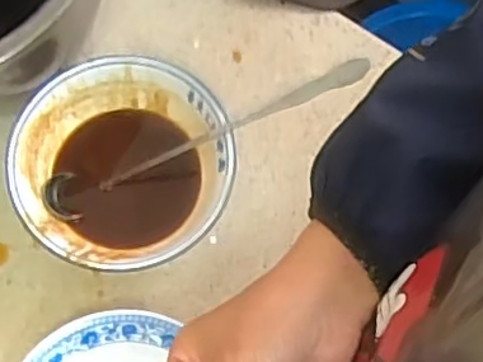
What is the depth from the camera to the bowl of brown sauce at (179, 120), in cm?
56.0
